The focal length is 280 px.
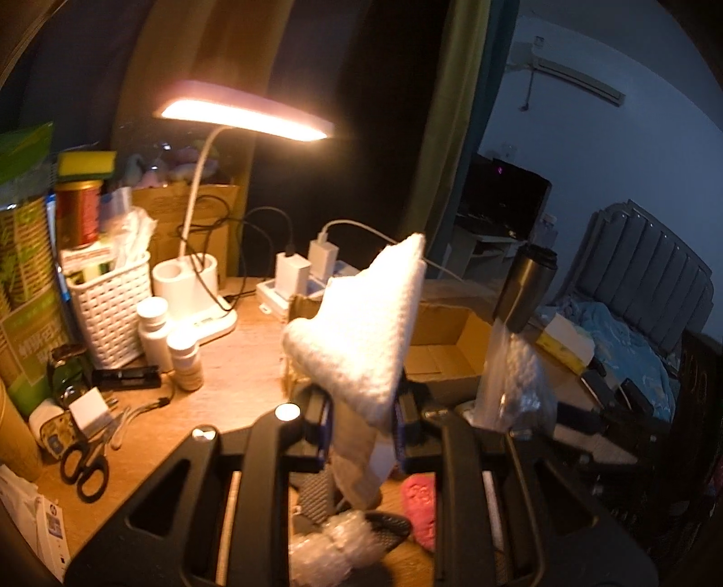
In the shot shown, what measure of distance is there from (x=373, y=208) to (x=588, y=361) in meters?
0.858

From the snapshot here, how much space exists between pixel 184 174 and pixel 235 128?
0.131 meters

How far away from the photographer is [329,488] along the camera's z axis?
17.2cm

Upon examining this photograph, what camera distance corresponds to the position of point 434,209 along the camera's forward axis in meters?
1.026

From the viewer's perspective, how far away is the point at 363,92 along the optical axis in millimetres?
803

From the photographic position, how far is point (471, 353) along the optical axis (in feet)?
1.233

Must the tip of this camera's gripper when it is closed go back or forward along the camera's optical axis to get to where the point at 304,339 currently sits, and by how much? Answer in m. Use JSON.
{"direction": "back", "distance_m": 0.030}

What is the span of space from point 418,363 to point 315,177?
649mm

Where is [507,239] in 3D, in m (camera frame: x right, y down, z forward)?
(0.839, -0.299, 1.393)

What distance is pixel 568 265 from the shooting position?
1.693m

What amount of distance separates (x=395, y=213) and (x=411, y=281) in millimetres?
1008

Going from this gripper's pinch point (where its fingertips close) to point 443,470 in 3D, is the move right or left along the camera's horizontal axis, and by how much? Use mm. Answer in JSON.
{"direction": "right", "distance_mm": 21}

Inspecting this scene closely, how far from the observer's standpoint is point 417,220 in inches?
38.54

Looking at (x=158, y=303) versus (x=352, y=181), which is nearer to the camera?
(x=158, y=303)

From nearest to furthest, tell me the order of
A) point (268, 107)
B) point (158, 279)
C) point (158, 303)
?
1. point (268, 107)
2. point (158, 303)
3. point (158, 279)

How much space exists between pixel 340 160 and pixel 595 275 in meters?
1.997

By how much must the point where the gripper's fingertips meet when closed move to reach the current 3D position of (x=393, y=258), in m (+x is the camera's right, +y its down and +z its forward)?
(0.017, -0.052, 0.005)

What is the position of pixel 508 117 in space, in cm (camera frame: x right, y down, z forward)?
(115.4, -135.4, 160.2)

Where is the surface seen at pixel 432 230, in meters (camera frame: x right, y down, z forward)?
(0.293, -0.245, 1.064)

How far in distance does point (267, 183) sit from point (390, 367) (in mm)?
735

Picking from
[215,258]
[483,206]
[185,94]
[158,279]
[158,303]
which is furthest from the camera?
[483,206]

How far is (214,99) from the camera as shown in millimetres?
119

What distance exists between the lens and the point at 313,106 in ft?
2.445

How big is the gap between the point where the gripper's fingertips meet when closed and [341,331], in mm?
32

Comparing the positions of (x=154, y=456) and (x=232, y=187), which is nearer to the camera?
(x=154, y=456)

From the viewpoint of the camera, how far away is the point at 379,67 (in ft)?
2.553

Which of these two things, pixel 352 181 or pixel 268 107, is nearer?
pixel 268 107
